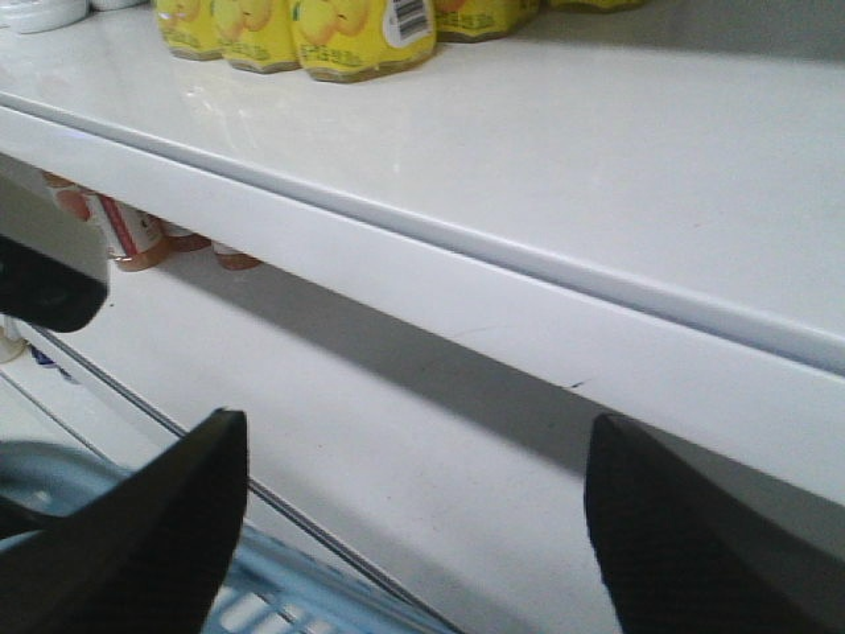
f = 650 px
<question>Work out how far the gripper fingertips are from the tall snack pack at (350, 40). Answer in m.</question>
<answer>0.25 m away.</answer>
